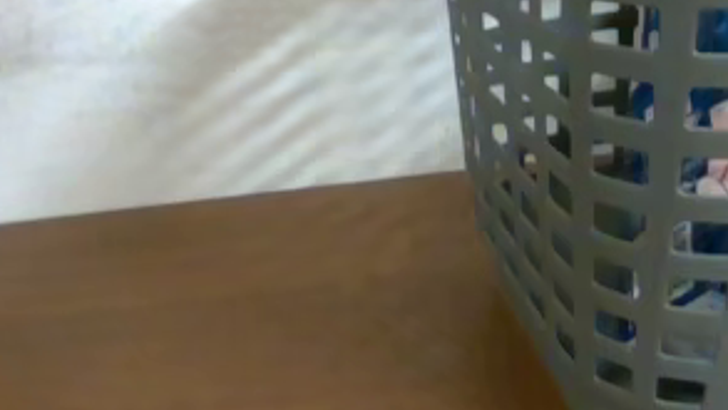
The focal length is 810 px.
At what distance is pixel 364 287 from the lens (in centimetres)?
49.4

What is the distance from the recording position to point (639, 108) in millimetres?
263

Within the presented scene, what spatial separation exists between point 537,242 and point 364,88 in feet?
0.95

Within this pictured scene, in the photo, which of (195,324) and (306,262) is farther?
(306,262)

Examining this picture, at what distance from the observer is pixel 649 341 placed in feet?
0.97

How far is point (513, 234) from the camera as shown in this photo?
39.8 cm

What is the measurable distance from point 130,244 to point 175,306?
103 mm

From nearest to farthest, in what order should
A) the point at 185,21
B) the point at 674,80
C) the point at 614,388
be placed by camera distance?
1. the point at 674,80
2. the point at 614,388
3. the point at 185,21

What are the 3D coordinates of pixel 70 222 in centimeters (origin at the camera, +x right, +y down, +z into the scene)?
(-22.6, 1.3, 61.1)

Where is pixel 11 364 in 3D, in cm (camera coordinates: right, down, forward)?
(-20.0, 9.0, 43.9)

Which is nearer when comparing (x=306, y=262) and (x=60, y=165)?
(x=306, y=262)

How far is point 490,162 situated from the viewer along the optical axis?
404mm

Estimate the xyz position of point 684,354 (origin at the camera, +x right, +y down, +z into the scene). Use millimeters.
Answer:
(119, 56, 302)

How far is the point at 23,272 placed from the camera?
53.8 centimetres

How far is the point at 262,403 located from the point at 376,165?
282 mm

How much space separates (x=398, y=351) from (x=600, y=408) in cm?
12.1

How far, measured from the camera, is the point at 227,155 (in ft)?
2.03

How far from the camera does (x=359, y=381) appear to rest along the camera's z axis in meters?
0.41

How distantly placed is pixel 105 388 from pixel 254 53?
277mm

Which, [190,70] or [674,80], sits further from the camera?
[190,70]

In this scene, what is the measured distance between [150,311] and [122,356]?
48 millimetres

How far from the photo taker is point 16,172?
0.60 metres

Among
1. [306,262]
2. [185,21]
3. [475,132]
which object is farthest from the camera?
[185,21]
